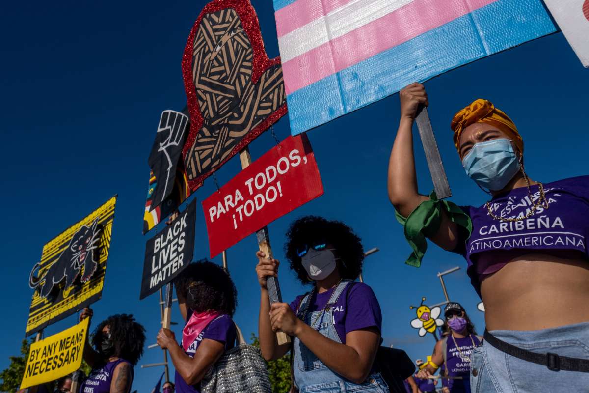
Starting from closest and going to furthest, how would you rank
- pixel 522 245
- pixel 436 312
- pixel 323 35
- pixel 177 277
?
pixel 522 245, pixel 323 35, pixel 177 277, pixel 436 312

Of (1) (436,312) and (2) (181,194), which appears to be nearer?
(2) (181,194)

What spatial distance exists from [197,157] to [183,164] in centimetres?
96

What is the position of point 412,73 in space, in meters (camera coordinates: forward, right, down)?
(2.28, 0.63, -0.65)

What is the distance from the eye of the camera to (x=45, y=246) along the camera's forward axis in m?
7.23

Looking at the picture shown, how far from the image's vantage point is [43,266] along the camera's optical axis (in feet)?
22.7

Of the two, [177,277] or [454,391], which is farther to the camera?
[454,391]

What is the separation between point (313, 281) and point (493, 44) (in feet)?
5.85

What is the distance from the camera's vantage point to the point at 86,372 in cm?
1258

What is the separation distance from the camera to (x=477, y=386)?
1.62 metres

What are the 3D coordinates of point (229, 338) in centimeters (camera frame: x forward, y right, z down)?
(293, -45, 97)

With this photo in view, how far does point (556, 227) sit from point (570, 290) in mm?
219

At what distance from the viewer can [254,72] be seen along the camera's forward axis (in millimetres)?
3697

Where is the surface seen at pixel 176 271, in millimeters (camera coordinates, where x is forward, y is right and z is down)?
(3910, -1079, 689)

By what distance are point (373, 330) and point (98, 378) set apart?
285 cm

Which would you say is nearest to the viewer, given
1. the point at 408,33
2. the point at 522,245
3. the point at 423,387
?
the point at 522,245

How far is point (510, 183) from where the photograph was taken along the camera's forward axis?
6.09 ft

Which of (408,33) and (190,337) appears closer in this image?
(408,33)

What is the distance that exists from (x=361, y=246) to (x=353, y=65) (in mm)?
1239

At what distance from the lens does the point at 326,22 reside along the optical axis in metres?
2.87

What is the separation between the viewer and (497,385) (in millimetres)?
1536

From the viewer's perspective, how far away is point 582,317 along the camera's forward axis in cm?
142

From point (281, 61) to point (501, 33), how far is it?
4.72 ft
